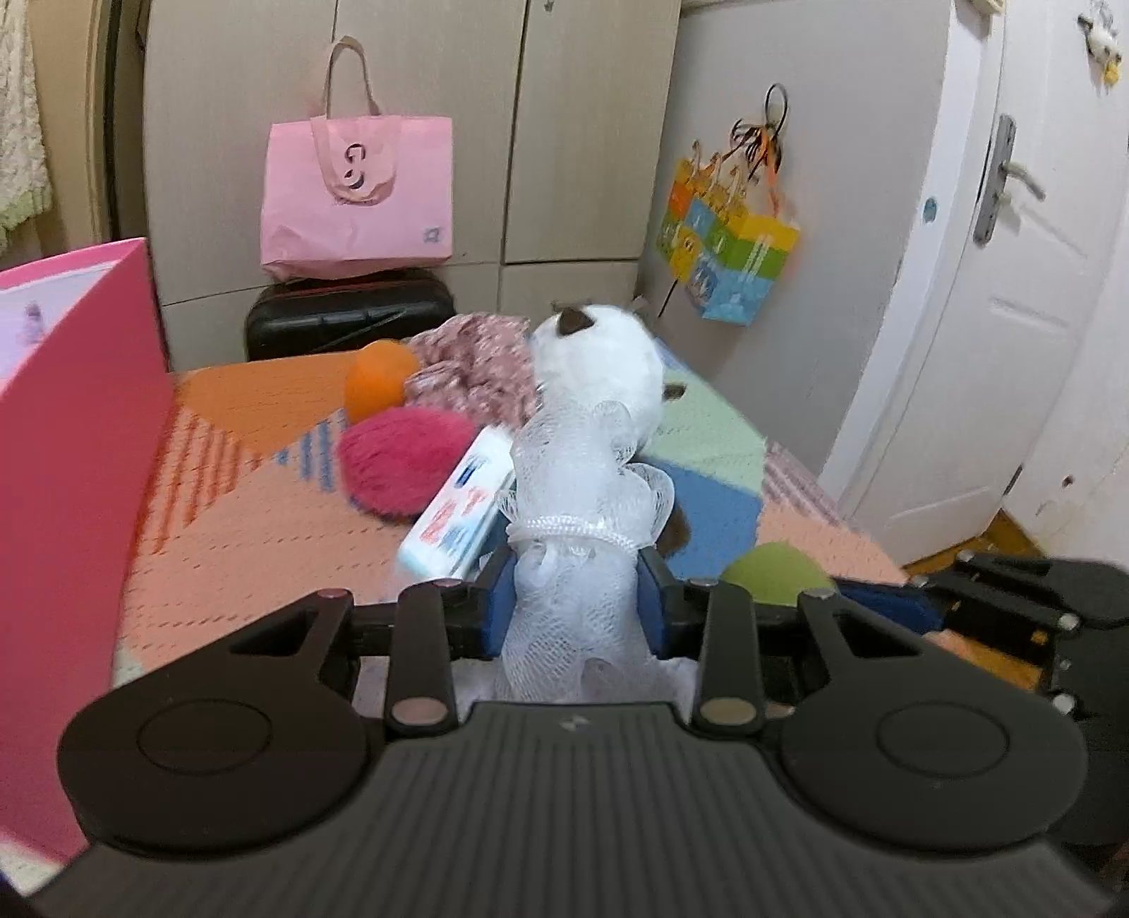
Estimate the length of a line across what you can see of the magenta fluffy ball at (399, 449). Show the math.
Real span ~ 5.2 cm
Edges: (361, 505), (429, 407)
Span in the image = sqrt((429 - 361)**2 + (505 - 407)**2) = 119 px
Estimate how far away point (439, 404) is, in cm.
25.2
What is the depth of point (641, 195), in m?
1.065
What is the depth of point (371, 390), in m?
0.246
